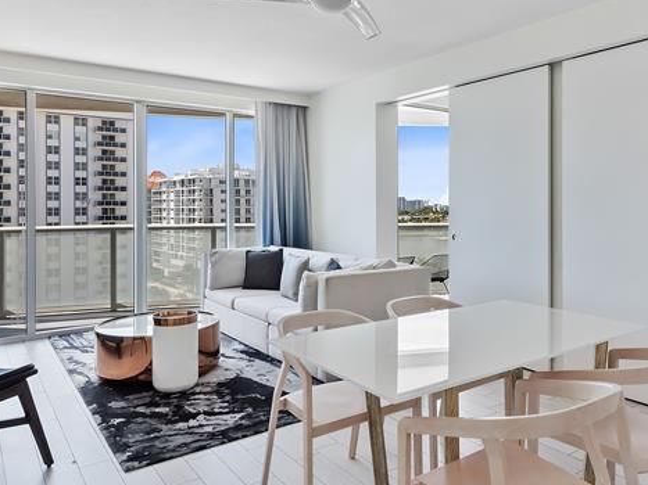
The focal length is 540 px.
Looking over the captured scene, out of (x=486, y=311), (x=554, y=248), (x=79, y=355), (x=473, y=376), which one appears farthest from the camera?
(x=79, y=355)

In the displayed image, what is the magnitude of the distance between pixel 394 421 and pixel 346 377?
150cm

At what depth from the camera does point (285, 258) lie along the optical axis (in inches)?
213

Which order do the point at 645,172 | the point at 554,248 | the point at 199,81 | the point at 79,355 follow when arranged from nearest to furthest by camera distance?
the point at 645,172, the point at 554,248, the point at 79,355, the point at 199,81

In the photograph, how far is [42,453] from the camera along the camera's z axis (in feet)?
8.95

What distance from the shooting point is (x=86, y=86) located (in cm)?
539

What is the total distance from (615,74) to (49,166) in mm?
5070

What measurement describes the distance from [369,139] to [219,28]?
6.52 ft

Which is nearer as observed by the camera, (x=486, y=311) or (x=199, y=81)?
(x=486, y=311)

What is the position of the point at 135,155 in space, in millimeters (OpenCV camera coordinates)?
(-1939, -914, 5805)

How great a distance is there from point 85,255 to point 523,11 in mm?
4707

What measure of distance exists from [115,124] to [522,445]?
202 inches

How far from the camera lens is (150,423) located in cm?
322

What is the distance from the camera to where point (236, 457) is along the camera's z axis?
2771 mm

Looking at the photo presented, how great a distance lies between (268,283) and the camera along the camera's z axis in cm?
543

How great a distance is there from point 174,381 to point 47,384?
978 mm

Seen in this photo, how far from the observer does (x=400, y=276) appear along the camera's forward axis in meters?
4.16

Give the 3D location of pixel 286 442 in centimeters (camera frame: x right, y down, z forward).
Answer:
(-18, 103, 291)

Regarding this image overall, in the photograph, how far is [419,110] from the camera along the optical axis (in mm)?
6146

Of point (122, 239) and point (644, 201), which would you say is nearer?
point (644, 201)

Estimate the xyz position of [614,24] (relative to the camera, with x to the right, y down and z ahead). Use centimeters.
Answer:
(183, -138, 320)

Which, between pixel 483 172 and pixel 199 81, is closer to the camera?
pixel 483 172

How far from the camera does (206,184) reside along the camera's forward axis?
6.26 meters
